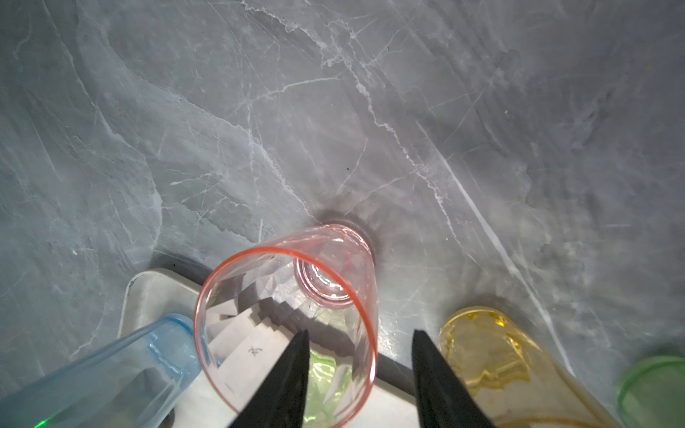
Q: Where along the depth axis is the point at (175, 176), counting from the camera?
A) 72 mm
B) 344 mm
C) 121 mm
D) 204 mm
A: D) 204 mm
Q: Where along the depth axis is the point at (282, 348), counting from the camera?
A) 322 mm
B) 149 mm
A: B) 149 mm
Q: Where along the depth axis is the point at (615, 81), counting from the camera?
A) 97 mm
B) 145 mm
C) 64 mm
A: B) 145 mm
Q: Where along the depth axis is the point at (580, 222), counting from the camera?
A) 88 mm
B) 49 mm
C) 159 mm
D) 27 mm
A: C) 159 mm
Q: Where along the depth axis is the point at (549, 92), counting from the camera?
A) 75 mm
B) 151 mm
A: B) 151 mm
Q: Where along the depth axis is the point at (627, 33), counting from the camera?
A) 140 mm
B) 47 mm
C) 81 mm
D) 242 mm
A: A) 140 mm
